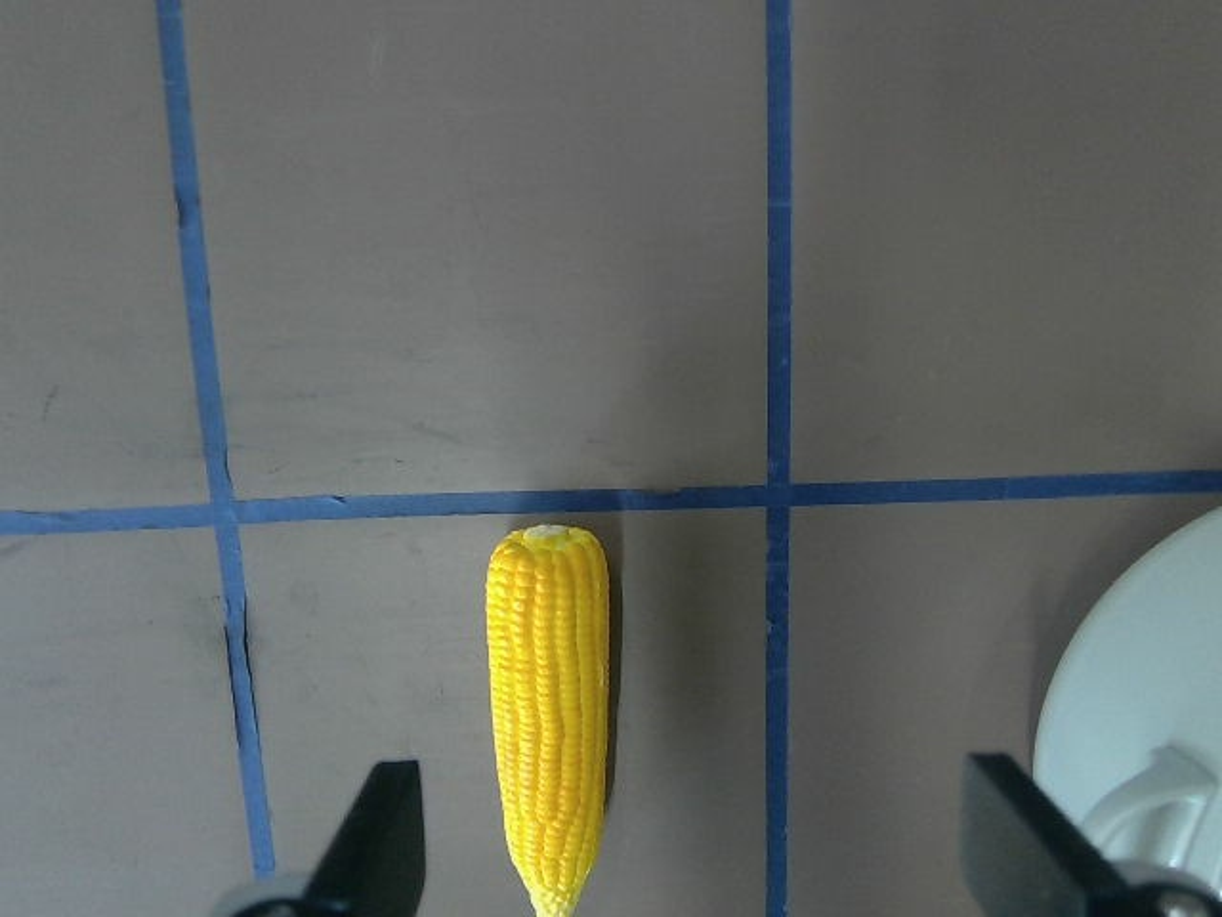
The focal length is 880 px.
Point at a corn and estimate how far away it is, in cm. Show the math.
Pixel: (548, 568)
Endpoints: (493, 721), (606, 721)
Apparent span = 606 - 493 = 113 px
Actual span: about 4.6 cm
Distance = focal length * actual span / apparent span = 880 * 4.6 / 113 = 35.8 cm
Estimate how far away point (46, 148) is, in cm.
35.4
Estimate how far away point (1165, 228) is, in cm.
35.9
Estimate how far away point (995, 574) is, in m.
0.386
